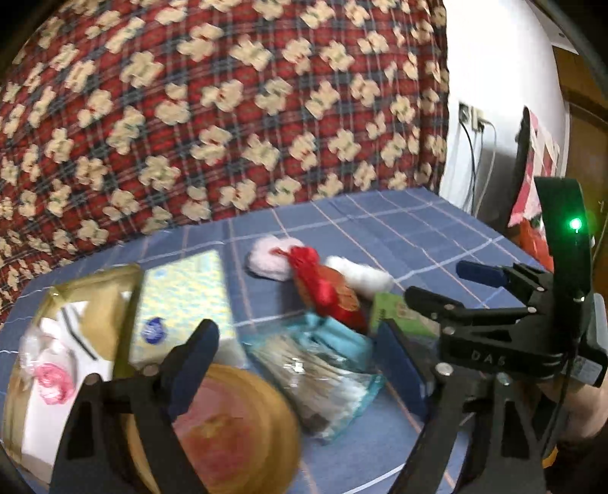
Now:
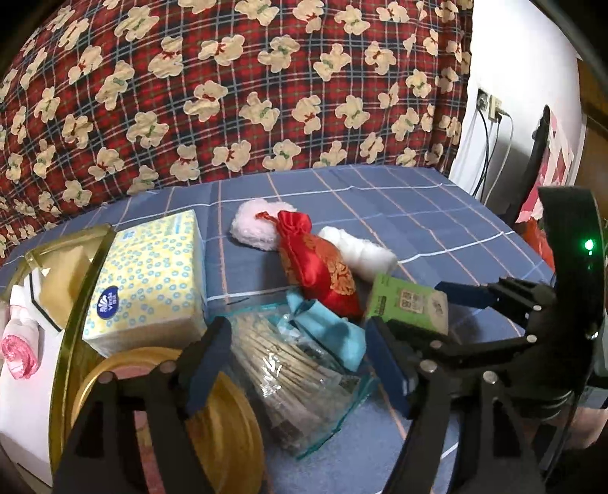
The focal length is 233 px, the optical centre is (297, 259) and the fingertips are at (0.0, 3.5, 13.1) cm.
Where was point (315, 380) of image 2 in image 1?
[334, 380]
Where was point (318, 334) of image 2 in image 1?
[333, 343]
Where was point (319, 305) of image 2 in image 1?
[332, 320]
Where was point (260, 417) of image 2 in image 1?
[293, 412]
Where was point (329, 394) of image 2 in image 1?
[347, 390]
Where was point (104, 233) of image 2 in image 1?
[134, 271]
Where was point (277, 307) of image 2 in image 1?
[298, 326]
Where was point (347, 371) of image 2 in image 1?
[359, 371]
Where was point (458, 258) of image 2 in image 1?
[448, 270]
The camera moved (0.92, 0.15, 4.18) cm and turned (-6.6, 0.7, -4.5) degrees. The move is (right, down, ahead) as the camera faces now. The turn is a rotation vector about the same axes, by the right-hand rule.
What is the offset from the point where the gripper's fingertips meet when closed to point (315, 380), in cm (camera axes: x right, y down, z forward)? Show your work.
Same point in image 1: (334, 380)
Lens distortion: too large to triangulate
Depth by eye ≈ 12.3 cm
Right of the camera ≈ 1.1 cm
Down from the camera ≈ 7.1 cm
Offset = (right, down, depth) - fingertips = (1.1, 7.1, 12.3) - (0.0, 3.5, 13.1) = (1.1, 3.6, -0.8) cm
Between the fingers? no
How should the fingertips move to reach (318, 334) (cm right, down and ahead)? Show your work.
Same point in image 1: (333, 343)
Lens distortion: too large to triangulate
Depth by eye ≈ 14.3 cm
Right of the camera ≈ 1.4 cm
Down from the camera ≈ 4.8 cm
Offset = (right, down, depth) - fingertips = (1.4, 4.8, 14.3) - (0.0, 3.5, 13.1) = (1.4, 1.3, 1.2) cm
Between the fingers? maybe
